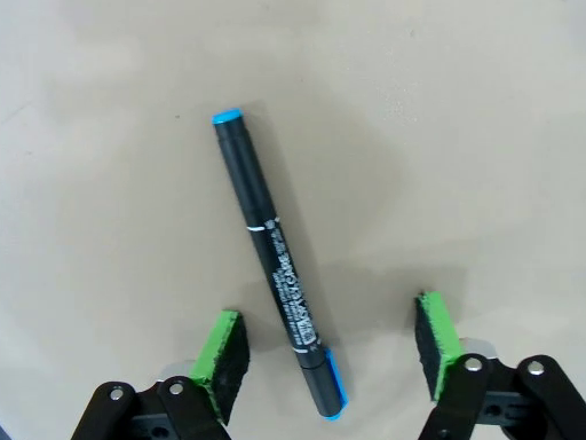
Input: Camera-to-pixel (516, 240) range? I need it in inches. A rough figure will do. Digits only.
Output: 6
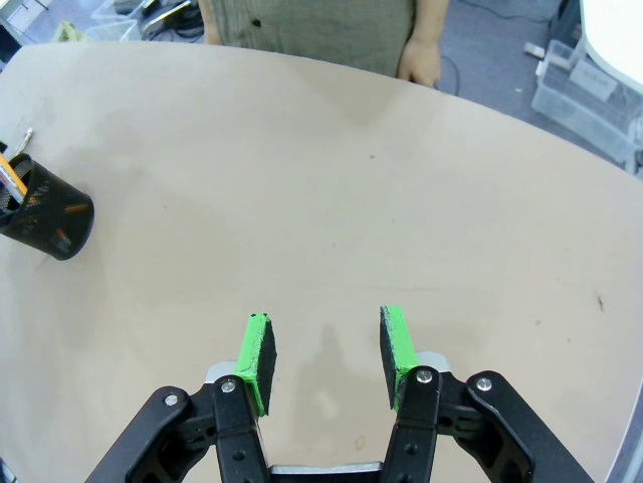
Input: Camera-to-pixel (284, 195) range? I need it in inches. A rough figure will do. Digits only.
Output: 12
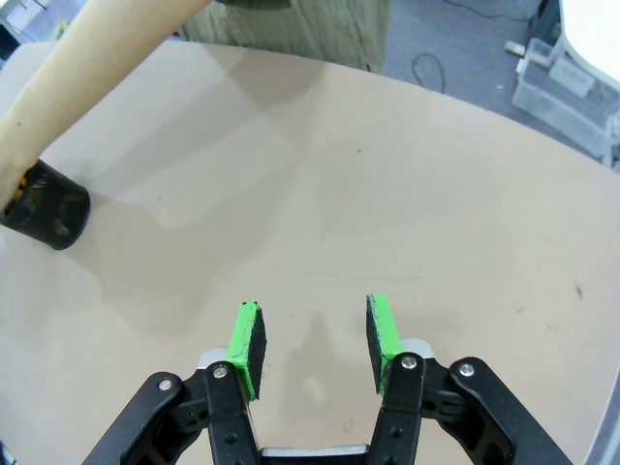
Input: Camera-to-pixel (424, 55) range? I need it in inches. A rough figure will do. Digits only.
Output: 52
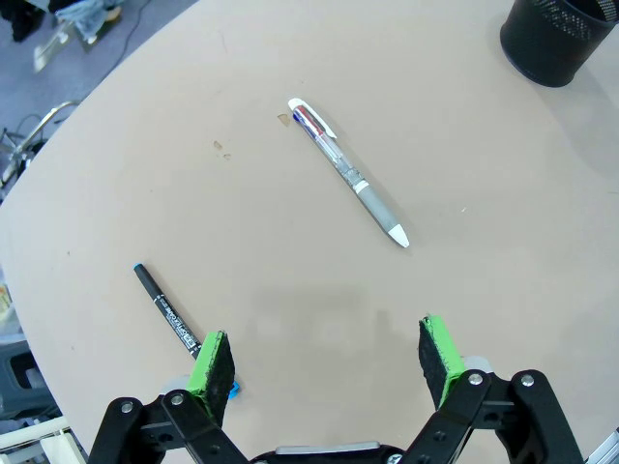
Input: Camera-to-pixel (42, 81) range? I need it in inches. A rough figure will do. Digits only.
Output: 60
